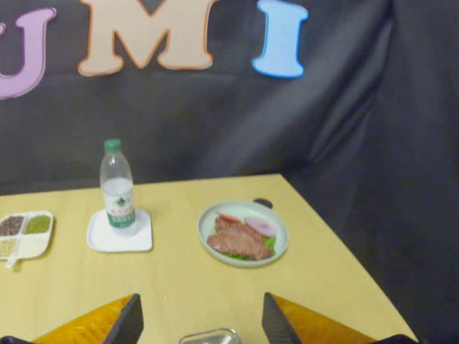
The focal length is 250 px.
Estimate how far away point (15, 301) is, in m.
0.334
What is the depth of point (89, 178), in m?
0.689
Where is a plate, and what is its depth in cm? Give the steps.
Pixel: (241, 209)
Edges: (198, 234), (288, 234)
Size in the image = 288 - 198 = 90 px
Actual size ≈ 20.0 cm
Depth = focal length · actual size / size in the image = 250 · 20.0 / 90 = 55.6 cm
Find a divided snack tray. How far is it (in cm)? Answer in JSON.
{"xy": [18, 240], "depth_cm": 43.7}
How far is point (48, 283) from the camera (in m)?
0.390
